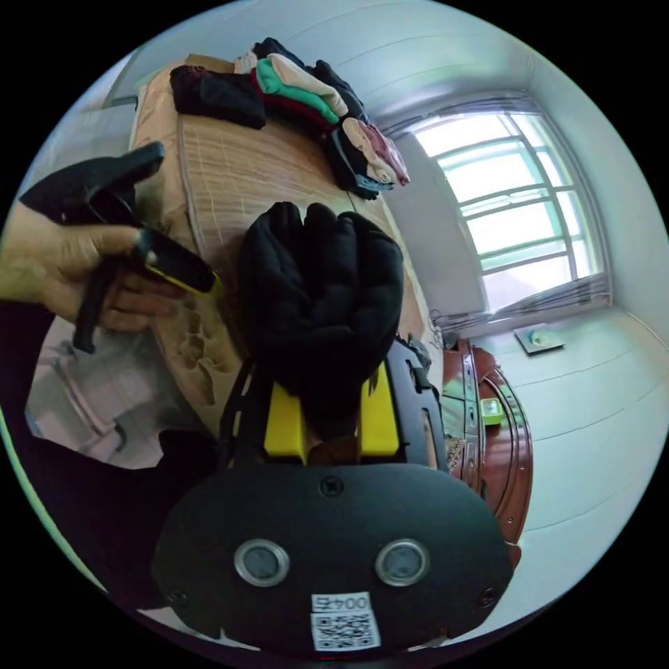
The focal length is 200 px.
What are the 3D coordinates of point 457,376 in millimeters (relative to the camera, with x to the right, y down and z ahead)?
(1018, 294, 1466)

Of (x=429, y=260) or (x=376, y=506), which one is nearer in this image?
(x=376, y=506)

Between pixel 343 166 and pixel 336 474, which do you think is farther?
pixel 343 166

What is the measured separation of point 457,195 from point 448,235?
1.906 feet

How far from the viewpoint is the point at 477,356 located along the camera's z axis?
1836 millimetres

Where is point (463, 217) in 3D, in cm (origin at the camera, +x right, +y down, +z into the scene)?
(151.3, -149.4, 177.4)

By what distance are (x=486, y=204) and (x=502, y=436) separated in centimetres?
254.2

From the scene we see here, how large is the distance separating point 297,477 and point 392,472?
0.027 meters

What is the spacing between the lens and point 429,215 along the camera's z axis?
1.885 m

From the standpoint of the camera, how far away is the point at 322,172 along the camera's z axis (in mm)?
664

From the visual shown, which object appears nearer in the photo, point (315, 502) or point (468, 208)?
point (315, 502)

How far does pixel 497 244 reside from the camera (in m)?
1.795

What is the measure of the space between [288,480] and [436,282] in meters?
2.610

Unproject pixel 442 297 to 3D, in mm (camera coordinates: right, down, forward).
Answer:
(1336, -562, 2259)

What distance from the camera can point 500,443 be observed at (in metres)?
0.919

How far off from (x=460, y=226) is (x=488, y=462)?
238.7 cm

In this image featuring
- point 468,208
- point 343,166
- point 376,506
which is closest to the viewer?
point 376,506

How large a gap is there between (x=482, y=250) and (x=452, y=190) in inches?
32.65

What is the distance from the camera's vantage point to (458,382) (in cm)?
140.2

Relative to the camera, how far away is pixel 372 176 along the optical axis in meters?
0.719

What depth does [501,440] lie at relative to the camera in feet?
3.047

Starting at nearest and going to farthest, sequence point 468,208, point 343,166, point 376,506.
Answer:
1. point 376,506
2. point 343,166
3. point 468,208

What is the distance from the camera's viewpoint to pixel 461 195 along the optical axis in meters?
1.717
